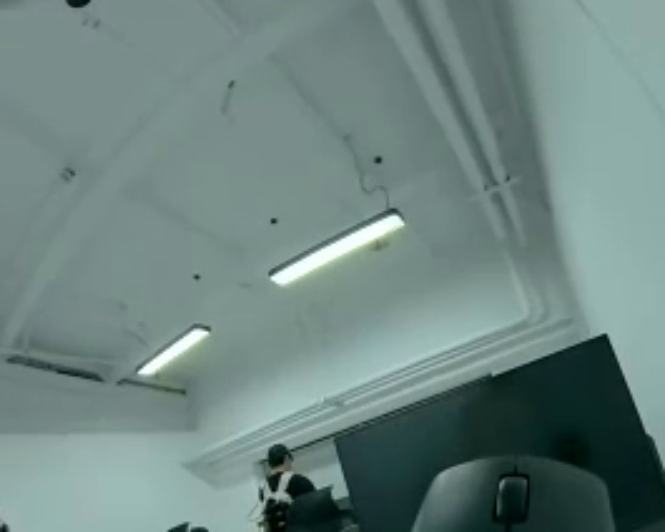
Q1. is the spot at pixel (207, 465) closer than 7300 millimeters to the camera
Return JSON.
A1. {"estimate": true}

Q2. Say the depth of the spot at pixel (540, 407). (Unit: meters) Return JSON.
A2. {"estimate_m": 0.551}

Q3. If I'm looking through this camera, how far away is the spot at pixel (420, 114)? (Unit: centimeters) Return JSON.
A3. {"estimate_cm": 274.5}

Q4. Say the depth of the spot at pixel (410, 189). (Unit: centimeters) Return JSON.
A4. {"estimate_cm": 330.9}

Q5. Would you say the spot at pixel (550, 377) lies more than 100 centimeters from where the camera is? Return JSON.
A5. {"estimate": false}

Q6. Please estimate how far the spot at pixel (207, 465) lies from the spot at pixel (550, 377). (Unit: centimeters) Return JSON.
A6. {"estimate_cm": 505.8}

